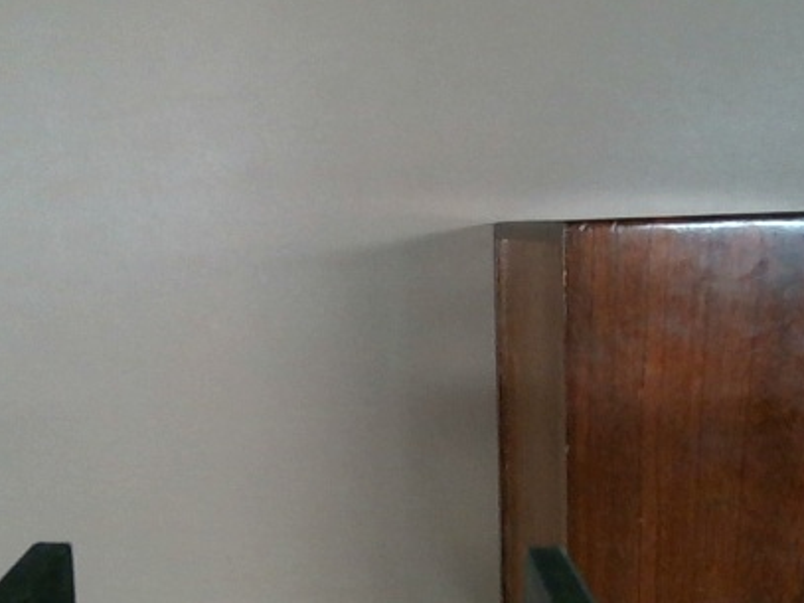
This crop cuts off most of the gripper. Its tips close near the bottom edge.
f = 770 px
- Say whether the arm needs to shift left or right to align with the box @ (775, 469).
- right
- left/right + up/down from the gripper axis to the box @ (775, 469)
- 22.6 cm to the right, then 4.3 cm down
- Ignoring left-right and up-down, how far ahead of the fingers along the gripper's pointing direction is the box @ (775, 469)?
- 21.5 cm
